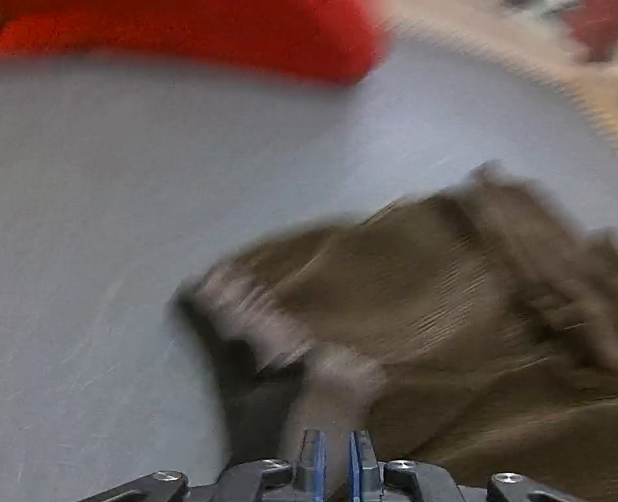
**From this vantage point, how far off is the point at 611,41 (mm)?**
1155 millimeters

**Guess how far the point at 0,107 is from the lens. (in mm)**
469 millimeters

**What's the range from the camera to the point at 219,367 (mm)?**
302 millimeters

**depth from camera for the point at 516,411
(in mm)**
327 millimeters

